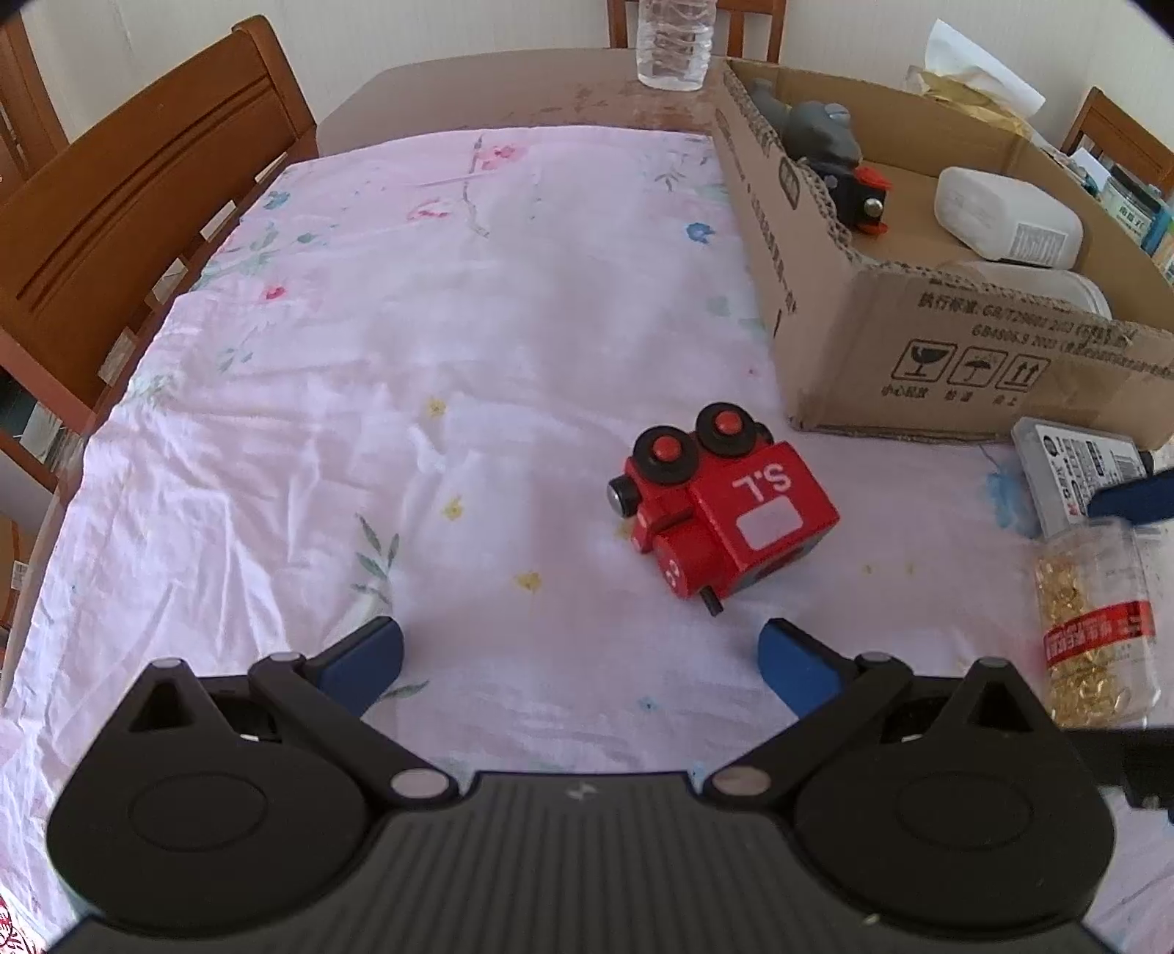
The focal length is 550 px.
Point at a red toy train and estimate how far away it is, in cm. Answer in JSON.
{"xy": [727, 505], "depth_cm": 14.2}
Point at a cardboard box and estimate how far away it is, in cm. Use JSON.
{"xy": [882, 343], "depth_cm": 14.4}
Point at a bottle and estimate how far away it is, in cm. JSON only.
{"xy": [674, 37], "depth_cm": 33.6}
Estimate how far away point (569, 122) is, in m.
0.338
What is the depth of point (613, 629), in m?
0.153
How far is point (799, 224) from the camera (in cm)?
15.6
